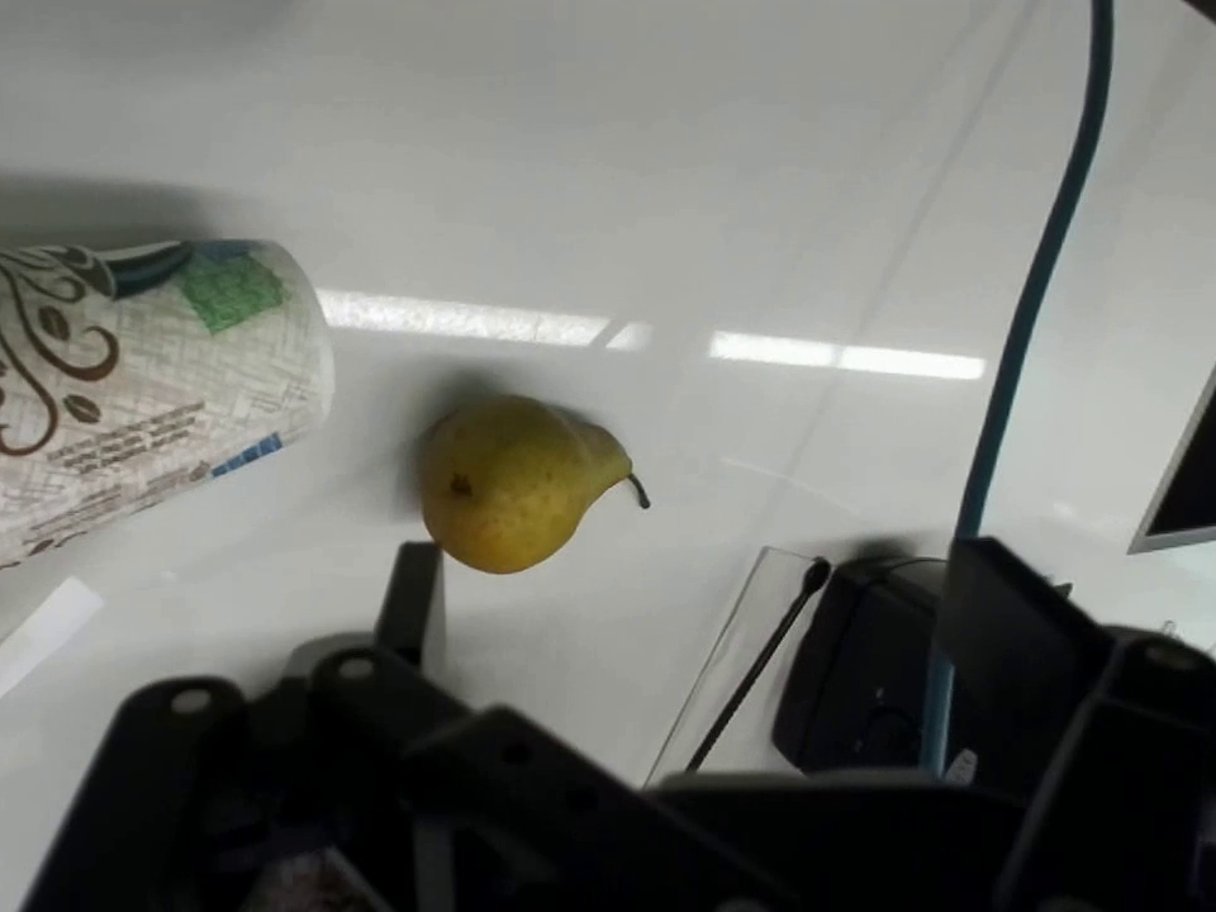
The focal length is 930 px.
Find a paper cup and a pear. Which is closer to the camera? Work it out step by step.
Paper cup: at (51, 381), depth ~ 21.0 cm
Pear: at (523, 464), depth ~ 32.8 cm
Comparison: 21.0 < 32.8
Closer: paper cup
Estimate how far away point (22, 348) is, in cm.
20.7
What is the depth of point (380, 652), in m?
0.118
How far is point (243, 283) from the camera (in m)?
0.248
